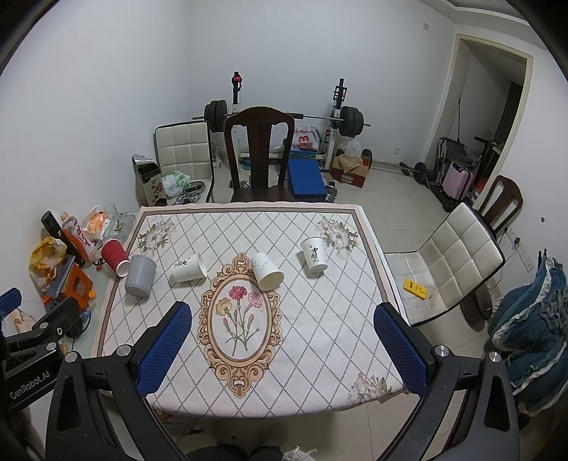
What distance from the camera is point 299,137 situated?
1992 mm

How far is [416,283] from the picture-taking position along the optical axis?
3.207 ft

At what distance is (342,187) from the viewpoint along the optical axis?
2.252 metres

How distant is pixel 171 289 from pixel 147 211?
1.320ft

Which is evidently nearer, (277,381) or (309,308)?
(277,381)

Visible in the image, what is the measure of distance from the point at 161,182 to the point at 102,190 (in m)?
0.406

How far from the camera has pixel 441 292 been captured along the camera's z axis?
2.977 feet

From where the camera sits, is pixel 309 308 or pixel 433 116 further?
pixel 433 116

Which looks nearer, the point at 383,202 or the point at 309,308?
the point at 309,308

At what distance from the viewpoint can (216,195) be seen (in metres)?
1.986

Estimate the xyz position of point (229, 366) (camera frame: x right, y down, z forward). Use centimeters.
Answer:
(-12.5, 29.5, 44.5)

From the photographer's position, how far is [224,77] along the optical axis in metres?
1.695

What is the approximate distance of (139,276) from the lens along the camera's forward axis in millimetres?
501

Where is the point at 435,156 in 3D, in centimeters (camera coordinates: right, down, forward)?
(224.5, -123.9, 244.2)

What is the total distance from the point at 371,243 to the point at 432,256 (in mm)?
585

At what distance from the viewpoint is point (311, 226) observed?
0.768 m

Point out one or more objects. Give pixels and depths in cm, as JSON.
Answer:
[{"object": "white padded chair", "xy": [451, 262], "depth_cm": 87.2}]

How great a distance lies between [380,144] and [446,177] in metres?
0.998
